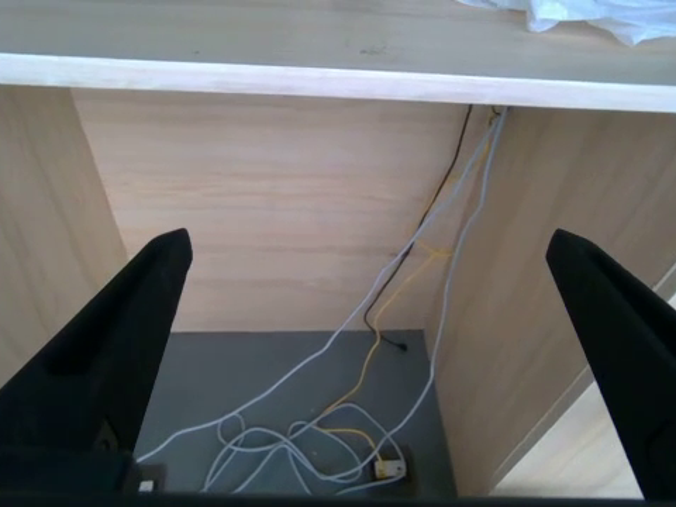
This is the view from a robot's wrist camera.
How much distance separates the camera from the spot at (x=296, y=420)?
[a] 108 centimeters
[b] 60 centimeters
a

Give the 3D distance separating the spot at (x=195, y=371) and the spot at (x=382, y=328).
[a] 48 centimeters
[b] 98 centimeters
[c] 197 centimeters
a

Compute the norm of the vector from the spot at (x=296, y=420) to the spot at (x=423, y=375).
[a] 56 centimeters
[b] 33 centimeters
b

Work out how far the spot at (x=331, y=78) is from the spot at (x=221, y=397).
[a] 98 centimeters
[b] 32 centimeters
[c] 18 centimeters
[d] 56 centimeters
a

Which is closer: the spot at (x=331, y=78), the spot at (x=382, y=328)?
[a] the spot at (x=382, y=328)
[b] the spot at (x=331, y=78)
b

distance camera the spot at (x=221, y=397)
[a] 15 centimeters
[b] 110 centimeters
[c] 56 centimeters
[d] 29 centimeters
b

